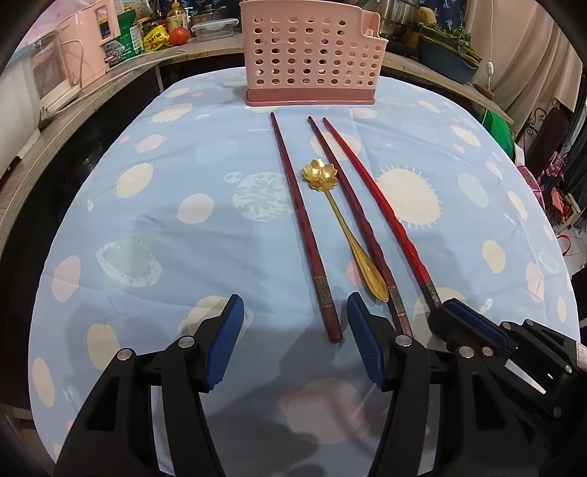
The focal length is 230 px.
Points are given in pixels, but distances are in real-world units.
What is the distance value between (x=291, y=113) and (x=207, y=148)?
0.361 feet

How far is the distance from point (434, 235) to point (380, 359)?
127 millimetres

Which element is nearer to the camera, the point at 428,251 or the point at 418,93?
the point at 428,251

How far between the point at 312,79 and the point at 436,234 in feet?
0.761

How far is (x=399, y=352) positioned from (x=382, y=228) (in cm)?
10.4

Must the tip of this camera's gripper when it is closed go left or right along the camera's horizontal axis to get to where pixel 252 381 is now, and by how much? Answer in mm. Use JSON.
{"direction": "left", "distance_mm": 22}

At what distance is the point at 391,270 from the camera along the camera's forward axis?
140 millimetres

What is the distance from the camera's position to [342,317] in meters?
0.124

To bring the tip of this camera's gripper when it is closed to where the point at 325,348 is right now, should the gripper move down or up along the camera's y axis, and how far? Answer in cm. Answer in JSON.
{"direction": "down", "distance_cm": 2.7}

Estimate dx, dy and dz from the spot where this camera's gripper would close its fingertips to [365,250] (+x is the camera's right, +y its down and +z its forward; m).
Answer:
(0.049, -0.026, 0.017)

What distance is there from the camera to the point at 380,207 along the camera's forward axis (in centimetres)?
16.7

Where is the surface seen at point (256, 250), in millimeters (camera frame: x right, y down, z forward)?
(-25, 8, 145)

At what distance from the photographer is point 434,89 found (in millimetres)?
446

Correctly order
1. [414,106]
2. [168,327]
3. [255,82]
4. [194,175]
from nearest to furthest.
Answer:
[168,327], [194,175], [255,82], [414,106]

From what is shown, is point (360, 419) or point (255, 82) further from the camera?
point (255, 82)

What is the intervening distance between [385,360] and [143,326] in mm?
137

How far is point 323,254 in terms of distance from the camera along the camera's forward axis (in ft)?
0.476

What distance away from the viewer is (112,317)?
0.366 ft

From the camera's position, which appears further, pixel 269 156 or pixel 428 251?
pixel 269 156

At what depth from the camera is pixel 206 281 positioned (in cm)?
13.2

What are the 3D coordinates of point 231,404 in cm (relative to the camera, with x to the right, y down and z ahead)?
(-3.4, 9.1, 9.4)

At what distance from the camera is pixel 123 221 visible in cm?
15.3

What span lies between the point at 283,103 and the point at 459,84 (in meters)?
0.679

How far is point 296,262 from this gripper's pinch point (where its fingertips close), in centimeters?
2.2

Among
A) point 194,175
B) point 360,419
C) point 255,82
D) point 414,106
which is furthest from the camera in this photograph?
point 414,106

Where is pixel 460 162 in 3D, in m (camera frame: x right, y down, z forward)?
(0.206, -0.094, 0.213)

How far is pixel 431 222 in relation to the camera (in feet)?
0.533
